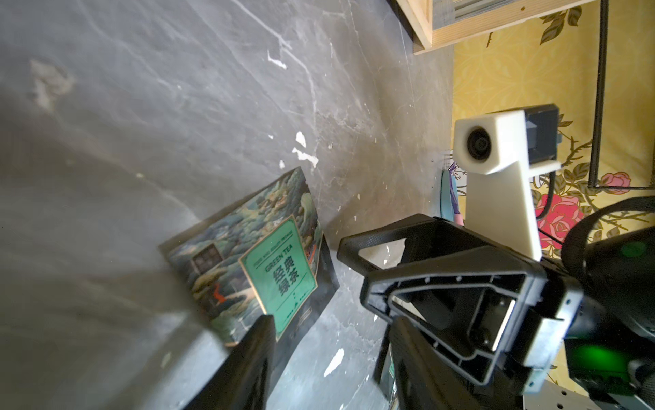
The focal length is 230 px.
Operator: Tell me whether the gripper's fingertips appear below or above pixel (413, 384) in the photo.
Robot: Above.
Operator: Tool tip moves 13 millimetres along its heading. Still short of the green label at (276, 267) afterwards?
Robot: Yes.
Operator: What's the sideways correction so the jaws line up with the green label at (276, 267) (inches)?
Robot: left: 1.1
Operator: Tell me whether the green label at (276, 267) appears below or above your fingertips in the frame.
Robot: Above.
